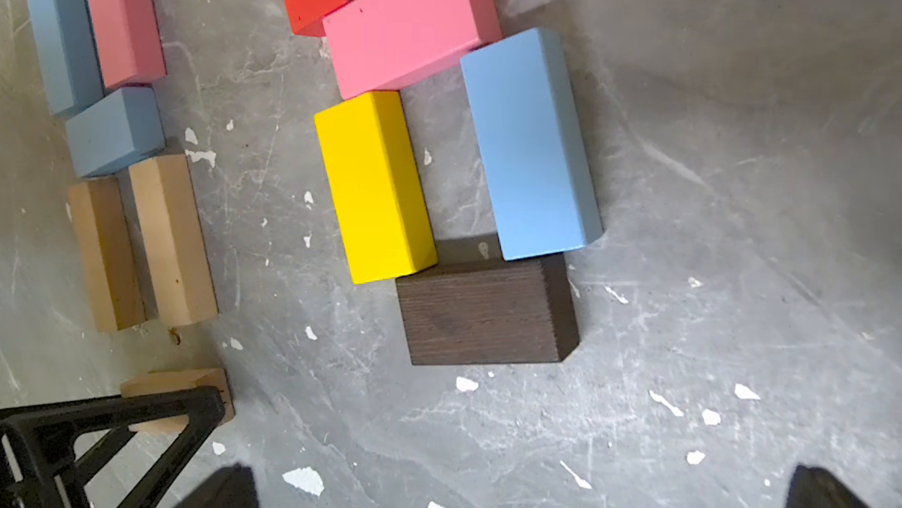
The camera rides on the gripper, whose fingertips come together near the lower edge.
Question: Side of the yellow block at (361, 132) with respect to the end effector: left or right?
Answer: For the yellow block at (361, 132), it's left.

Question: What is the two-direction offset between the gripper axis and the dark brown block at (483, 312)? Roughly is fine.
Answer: Shift 1 cm to the left and 3 cm down.

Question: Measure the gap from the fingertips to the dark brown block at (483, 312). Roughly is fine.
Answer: The gap is 8 cm.

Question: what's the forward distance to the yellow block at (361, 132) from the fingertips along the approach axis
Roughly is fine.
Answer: Close to 12 cm.

